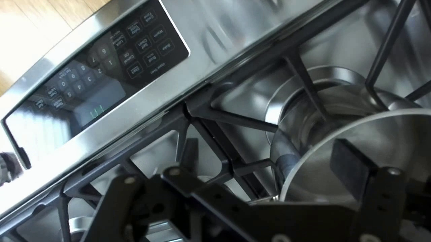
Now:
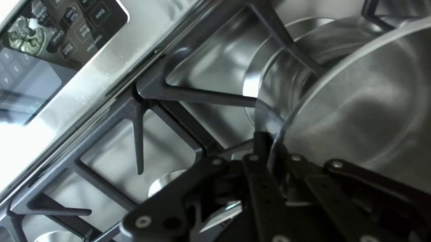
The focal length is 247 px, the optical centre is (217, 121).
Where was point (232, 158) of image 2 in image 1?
[253, 172]
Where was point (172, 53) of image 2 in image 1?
[219, 84]
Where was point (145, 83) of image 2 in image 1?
[195, 104]
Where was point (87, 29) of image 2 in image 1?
[153, 57]
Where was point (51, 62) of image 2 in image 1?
[119, 78]
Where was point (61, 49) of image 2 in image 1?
[130, 69]
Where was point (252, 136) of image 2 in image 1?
[267, 155]
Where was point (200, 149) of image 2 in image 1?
[226, 161]
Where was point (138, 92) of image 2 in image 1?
[188, 111]
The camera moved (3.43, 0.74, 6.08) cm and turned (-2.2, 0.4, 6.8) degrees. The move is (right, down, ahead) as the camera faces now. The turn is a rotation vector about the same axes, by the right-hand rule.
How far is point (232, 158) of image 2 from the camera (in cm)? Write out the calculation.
In image 1: (253, 172)
Lens distortion: small
Without the rotation = (253, 172) rotated by (2.2, -0.4, -6.8) degrees = (256, 158)
Shift in x = 256 - 232 = 24 px
Pixels from centre = 256 - 217 = 39 px
Depth = (focal length × move right - pixels from centre × move ahead) / shift = (247 × 3.43 - 39 × 6.08) / 24 = (847.21 - 237.12) / 24 = 610.09 / 24 = 25.4 cm
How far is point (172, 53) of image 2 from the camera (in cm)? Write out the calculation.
In image 1: (219, 84)
Lens distortion: small
Without the rotation = (219, 84) rotated by (2.2, -0.4, -6.8) degrees = (212, 74)
Shift in x = 212 - 172 = 40 px
Pixels from centre = 212 - 217 = -5 px
Depth = (focal length × move right - pixels from centre × move ahead) / shift = (247 × 3.43 - (-5) × 6.08) / 40 = (847.21 - (-30.4)) / 40 = 877.61 / 40 = 21.9 cm
